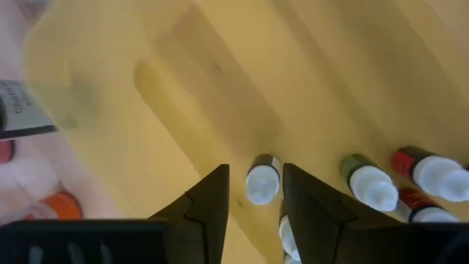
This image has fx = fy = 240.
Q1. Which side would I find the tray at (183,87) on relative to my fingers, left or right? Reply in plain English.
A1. Left, no doubt.

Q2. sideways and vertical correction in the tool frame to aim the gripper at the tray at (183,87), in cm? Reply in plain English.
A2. It's 4.5 centimetres left and 3.1 centimetres up in the gripper's frame.

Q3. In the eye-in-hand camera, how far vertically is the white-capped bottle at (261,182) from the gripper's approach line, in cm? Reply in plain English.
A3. That's 1.0 centimetres down, gripper frame.

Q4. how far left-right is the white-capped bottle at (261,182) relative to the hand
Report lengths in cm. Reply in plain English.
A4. Approximately 0.3 centimetres right.

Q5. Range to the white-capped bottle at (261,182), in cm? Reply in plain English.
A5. I'd estimate 12.1 centimetres.

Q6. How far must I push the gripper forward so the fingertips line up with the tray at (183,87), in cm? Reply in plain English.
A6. 6.2 centimetres forward.

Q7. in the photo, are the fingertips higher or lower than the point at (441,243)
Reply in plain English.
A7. In the photo, the fingertips appear higher than the point at (441,243).

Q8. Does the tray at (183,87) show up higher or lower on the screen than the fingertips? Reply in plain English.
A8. In the image, the tray at (183,87) appears higher than the fingertips.

